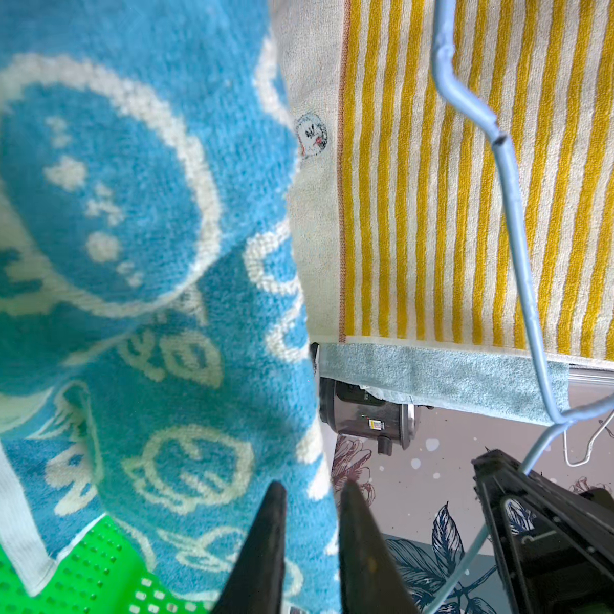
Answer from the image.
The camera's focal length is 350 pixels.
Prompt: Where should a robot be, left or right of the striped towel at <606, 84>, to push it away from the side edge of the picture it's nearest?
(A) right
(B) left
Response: (A)

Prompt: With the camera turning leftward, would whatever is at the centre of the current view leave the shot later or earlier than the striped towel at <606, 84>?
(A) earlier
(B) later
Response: (B)

